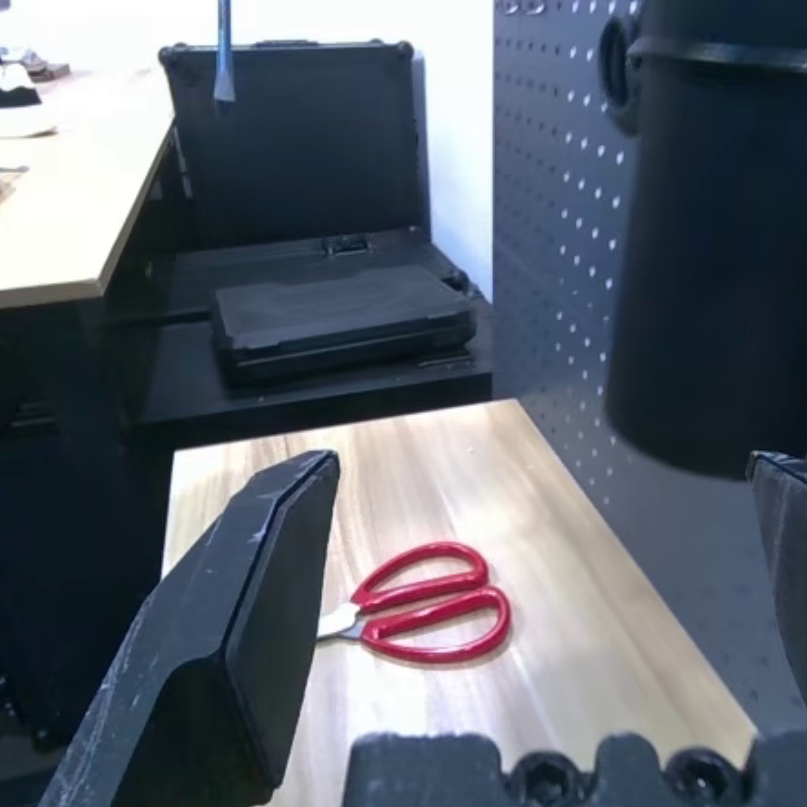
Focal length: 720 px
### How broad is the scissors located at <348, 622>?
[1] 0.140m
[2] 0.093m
2

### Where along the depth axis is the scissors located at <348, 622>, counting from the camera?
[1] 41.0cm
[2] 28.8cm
1

